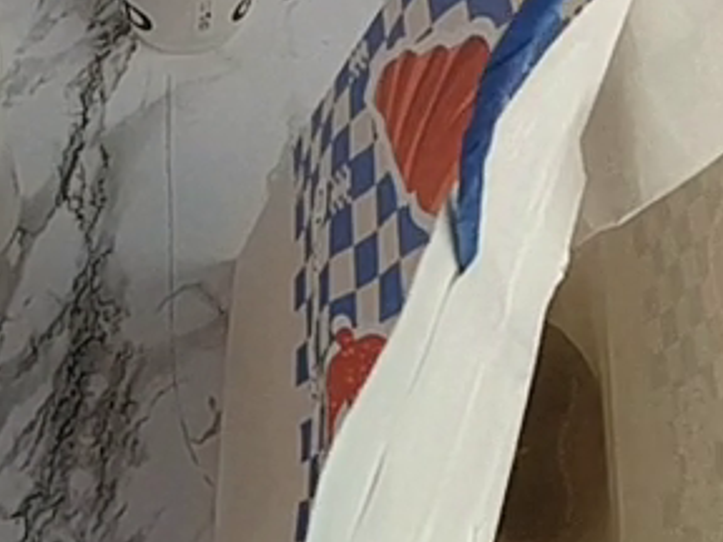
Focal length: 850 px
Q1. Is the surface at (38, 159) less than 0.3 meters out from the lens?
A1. No

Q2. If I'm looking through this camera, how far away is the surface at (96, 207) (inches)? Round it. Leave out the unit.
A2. 15

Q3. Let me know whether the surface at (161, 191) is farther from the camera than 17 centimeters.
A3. Yes

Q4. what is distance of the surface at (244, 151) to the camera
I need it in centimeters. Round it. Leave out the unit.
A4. 39

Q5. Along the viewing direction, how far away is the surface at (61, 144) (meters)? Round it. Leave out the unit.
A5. 0.38

